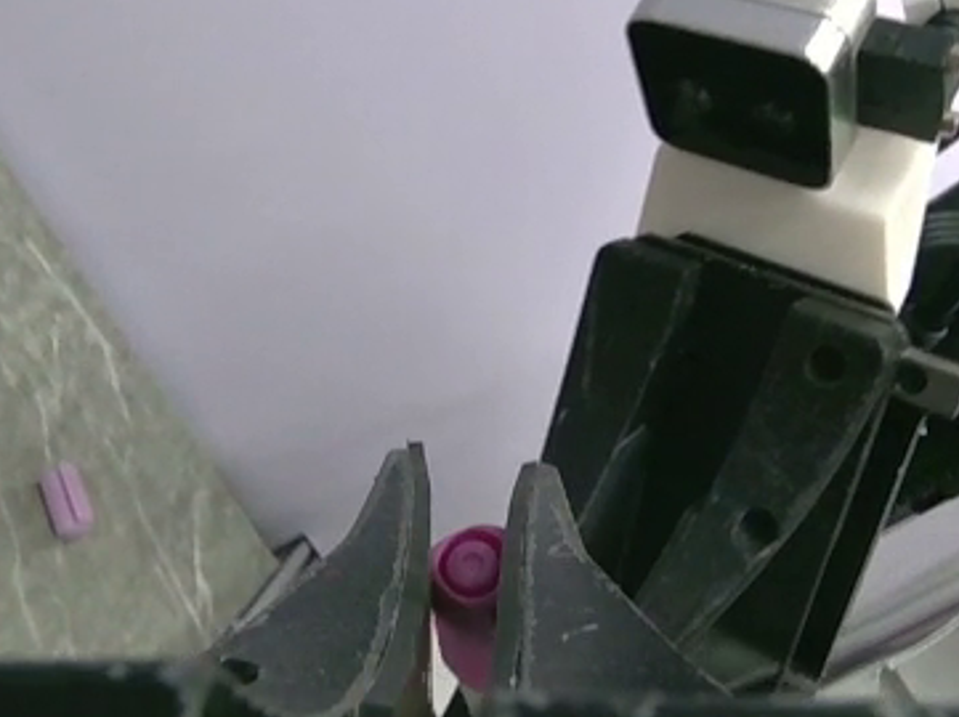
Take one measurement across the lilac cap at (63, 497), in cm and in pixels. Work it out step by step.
Actual size: about 4.5 cm
Edges: (54, 468), (77, 538)
Apparent size = sqrt((77 - 54)^2 + (538 - 468)^2) = 74 px
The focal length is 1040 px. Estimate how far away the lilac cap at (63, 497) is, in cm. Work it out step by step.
Depth = focal length * actual size / apparent size = 1040 * 4.5 / 74 = 63.2 cm
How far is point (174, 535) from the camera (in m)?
0.722
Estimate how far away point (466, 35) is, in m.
0.786
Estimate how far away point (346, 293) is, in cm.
83.5
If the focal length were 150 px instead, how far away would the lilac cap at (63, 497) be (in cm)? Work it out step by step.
Depth = focal length * actual size / apparent size = 150 * 4.5 / 74 = 9.1 cm
